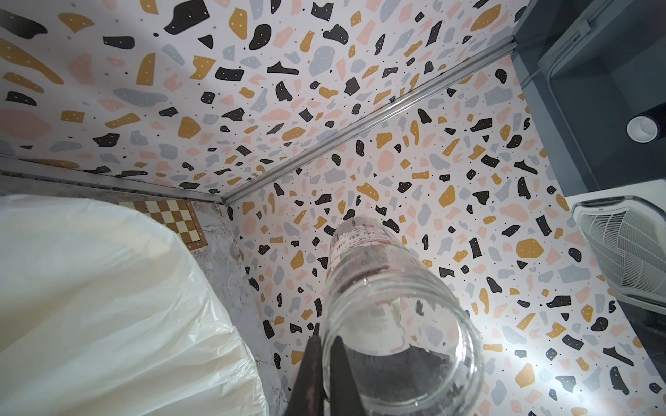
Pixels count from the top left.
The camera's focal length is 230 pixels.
What's the depth of the spot at (267, 302) in this frame (cm)?
Answer: Approx. 76.6 centimeters.
Which is nearest the camera out of the white bag near (90, 288) and the spot at (340, 129)?
Answer: The white bag near (90, 288).
Estimate the true distance between the spot at (267, 302) and the white bag near (90, 288). I need it in cm.
Answer: Approx. 63.0 centimeters.
I need to know: is the spot at (220, 252) over 120 centimeters from the camera?
Answer: No.
How far into the scene is the spot at (356, 370), counting from the camera (cm)?
Answer: Approx. 10.5 centimeters.
